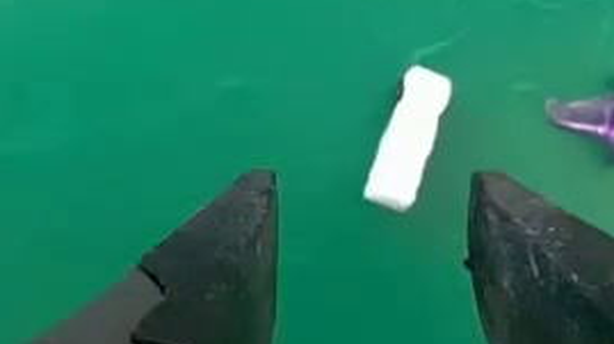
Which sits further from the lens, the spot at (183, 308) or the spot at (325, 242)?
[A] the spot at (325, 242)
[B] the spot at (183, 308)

[A] the spot at (325, 242)

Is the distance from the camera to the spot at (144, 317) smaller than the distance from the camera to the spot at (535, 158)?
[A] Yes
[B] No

[A] Yes

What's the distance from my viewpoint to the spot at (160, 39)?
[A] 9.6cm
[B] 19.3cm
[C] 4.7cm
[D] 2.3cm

[B] 19.3cm

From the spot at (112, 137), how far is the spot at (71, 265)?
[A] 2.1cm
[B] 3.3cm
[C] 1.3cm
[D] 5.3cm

[B] 3.3cm

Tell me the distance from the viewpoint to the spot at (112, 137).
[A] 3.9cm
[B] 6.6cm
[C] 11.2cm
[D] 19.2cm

[D] 19.2cm

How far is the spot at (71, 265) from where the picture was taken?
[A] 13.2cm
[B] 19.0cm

[B] 19.0cm

